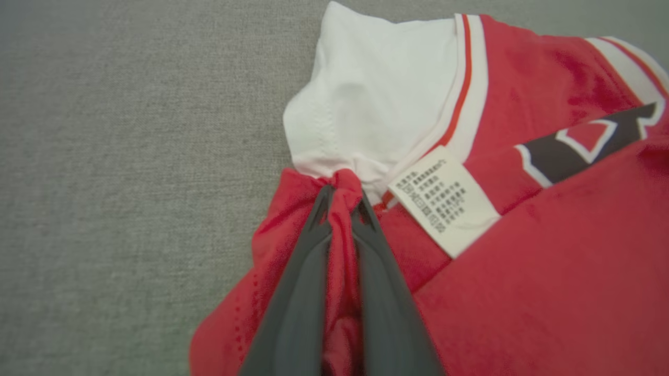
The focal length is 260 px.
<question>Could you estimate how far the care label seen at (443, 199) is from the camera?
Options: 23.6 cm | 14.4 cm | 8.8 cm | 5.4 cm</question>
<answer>8.8 cm</answer>
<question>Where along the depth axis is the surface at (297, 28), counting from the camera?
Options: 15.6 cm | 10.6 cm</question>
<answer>15.6 cm</answer>
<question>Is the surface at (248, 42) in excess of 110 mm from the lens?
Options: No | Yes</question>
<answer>Yes</answer>
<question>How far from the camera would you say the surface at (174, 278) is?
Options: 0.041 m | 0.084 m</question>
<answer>0.084 m</answer>
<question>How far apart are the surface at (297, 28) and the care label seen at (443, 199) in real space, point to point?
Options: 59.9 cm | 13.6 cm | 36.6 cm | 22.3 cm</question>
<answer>13.6 cm</answer>
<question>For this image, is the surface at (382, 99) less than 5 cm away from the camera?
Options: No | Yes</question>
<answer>No</answer>
